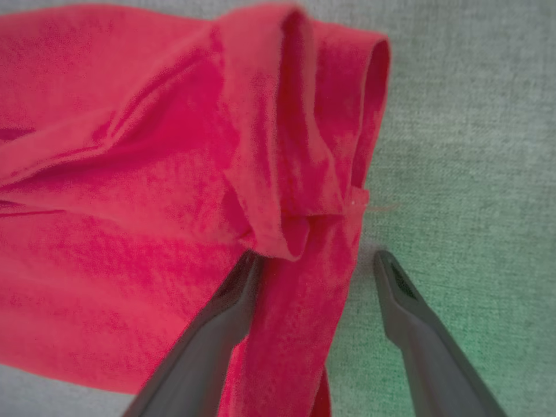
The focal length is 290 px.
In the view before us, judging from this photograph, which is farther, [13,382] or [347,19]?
[13,382]

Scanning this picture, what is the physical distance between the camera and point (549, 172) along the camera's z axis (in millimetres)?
76

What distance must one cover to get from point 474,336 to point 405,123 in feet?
0.243

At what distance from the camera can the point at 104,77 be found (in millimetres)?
109

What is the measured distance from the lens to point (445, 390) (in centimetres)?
5.2

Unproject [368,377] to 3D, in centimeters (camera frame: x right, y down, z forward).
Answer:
(3.3, 6.2, 9.7)

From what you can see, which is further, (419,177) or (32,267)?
(32,267)

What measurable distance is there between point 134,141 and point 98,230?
4.3cm

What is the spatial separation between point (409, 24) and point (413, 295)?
0.271 ft

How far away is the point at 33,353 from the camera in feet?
0.422

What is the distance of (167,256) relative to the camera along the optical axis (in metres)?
0.110

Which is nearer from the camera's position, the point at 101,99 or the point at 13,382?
the point at 101,99

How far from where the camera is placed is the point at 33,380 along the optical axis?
0.492 feet

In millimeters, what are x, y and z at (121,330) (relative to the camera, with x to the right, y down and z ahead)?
(-62, 49, 118)

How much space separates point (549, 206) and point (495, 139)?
0.027 m

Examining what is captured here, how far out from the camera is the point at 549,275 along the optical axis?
7.7 cm

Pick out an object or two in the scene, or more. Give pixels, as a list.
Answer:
- red hem (291, 324)

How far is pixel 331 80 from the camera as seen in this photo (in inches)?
3.25
